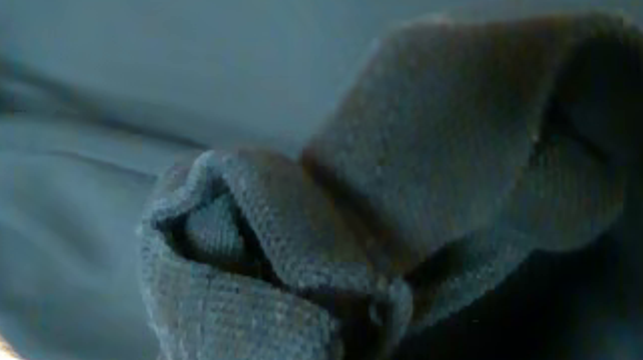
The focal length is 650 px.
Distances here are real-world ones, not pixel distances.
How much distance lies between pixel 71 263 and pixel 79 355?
3.8 centimetres

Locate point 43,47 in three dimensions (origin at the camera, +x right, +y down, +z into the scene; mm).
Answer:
(-111, -53, 246)

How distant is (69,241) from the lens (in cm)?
24.7

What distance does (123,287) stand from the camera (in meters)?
0.242

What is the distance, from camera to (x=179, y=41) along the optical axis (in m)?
0.231

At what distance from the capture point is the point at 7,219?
0.837ft

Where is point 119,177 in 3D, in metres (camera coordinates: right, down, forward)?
(-0.076, -0.001, 0.239)

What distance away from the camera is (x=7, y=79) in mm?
250

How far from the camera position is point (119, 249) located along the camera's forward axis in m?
0.241

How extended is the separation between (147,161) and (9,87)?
0.071 meters

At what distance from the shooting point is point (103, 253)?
24.4cm

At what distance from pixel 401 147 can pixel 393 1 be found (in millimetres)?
122

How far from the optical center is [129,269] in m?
0.241

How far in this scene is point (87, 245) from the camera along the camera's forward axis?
24.5cm

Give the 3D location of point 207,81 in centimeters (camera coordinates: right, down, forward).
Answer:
(-4.1, -3.6, 22.9)
